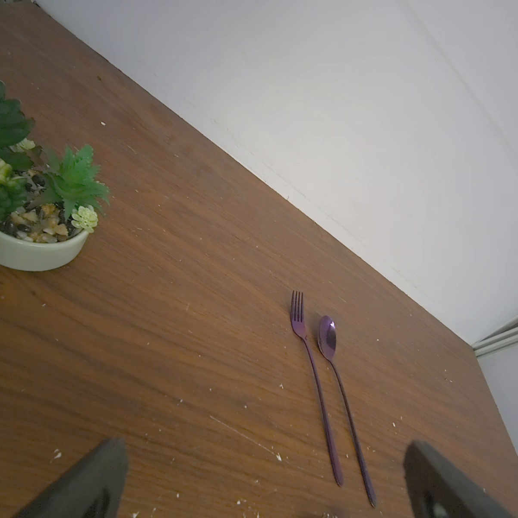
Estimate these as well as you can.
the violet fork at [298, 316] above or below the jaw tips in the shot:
above
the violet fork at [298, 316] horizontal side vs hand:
right
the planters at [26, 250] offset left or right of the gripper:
left by 0.178 m
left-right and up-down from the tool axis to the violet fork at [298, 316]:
right by 0.055 m, down by 0.157 m
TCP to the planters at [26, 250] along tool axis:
0.142 m
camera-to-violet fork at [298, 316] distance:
0.432 m
